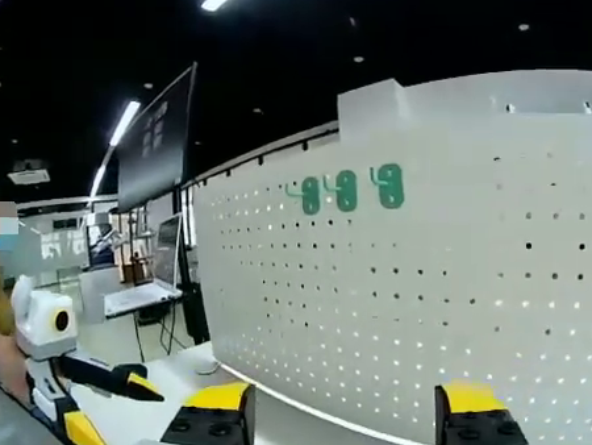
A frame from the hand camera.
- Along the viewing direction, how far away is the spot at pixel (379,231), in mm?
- roughly 272 mm
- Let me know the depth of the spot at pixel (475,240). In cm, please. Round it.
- roughly 21 cm
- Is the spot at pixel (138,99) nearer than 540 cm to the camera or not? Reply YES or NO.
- YES
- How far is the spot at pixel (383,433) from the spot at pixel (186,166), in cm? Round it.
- roughly 70 cm
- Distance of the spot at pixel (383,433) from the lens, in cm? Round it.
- roughly 27 cm
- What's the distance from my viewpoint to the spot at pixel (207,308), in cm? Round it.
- roughly 54 cm
